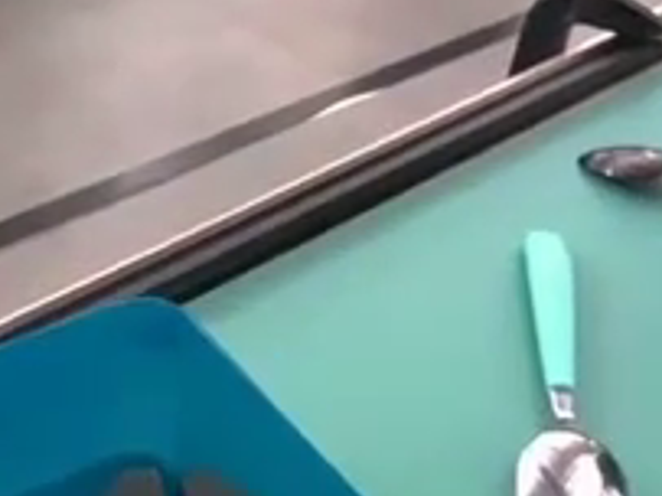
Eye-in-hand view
Q1. Given the point at (454, 256) and the point at (614, 37), return the one farther from the camera. Answer in a sentence.
A1. Of the point at (454, 256) and the point at (614, 37), the more remote from the camera is the point at (614, 37).

Q2. i need the depth for the point at (337, 380)
Answer in a sentence.
A2. The z-distance from the camera to the point at (337, 380) is 44.8cm.

Q3. I'd like to know the distance between the point at (614, 37) and the point at (337, 380). Answer in a sentence.
A3. From the point at (614, 37) to the point at (337, 380) it is 34.4cm.

Q4. Please compare the point at (441, 282) and the point at (132, 203) and say which is nearer to the camera. Answer in a sentence.
A4. Of the point at (441, 282) and the point at (132, 203), the lower depth value goes to the point at (441, 282).

Q5. I want to know how far the point at (11, 256) is from the point at (441, 282). Answer in a sentence.
A5. The point at (11, 256) and the point at (441, 282) are 148.9cm apart.

Q6. how far apart the point at (132, 203) and the point at (454, 256)
Tell me briefly.
A6. Straight-line distance, the point at (132, 203) to the point at (454, 256): 157.7cm.

Q7. delta depth the point at (392, 96) vs the point at (11, 256)? Answer in a sentence.
A7. Measured from the camera, the point at (392, 96) sits behind the point at (11, 256) by 60.3cm.

